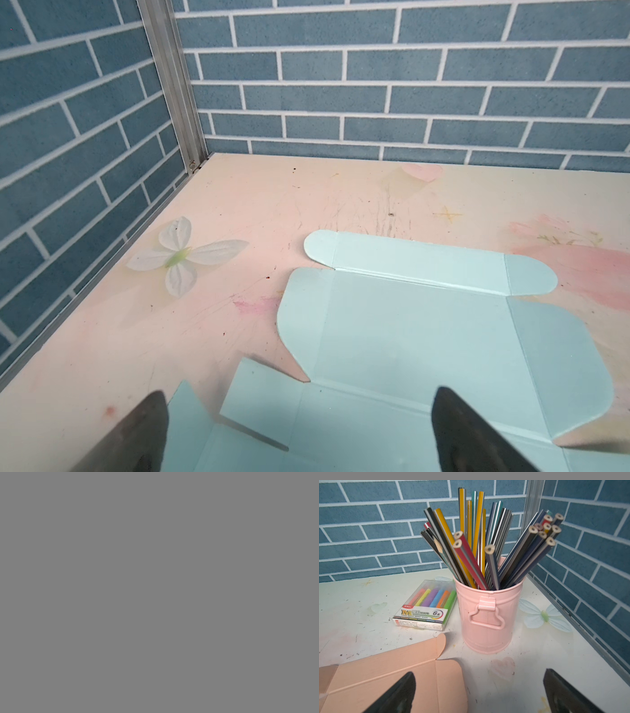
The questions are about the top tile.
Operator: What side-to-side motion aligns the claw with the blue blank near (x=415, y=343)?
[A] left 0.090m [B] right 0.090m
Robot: [B] right 0.090m
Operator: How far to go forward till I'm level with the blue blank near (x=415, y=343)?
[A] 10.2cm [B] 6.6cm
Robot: [A] 10.2cm
